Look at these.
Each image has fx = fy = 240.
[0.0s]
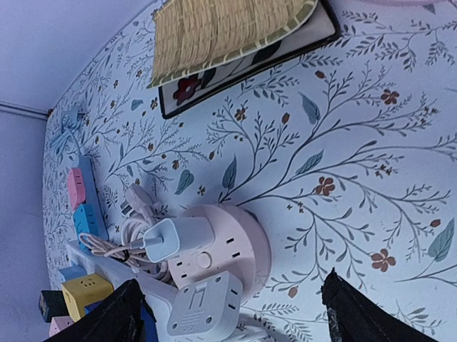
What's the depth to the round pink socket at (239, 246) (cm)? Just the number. 18.7
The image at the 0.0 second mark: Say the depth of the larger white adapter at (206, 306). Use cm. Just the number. 15.8
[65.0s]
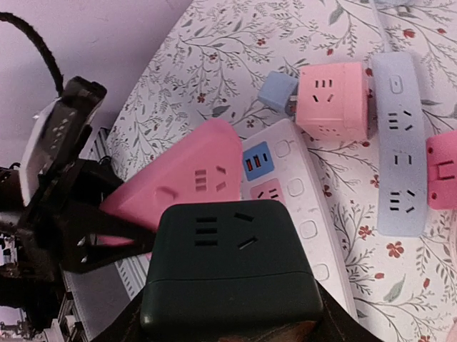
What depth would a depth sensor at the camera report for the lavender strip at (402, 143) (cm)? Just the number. 17.2
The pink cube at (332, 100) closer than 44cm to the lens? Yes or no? Yes.
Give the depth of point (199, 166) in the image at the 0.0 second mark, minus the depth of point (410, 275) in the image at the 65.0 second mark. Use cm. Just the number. 8.9
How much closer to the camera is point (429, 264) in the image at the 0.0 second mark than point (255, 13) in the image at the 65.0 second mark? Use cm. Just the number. 20.7
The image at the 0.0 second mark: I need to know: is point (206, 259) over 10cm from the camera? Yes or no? Yes.
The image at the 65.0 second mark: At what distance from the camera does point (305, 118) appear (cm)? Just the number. 19.9
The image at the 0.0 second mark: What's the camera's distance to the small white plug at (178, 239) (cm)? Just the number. 16.7
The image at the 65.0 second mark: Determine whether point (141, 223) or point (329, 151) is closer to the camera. point (141, 223)
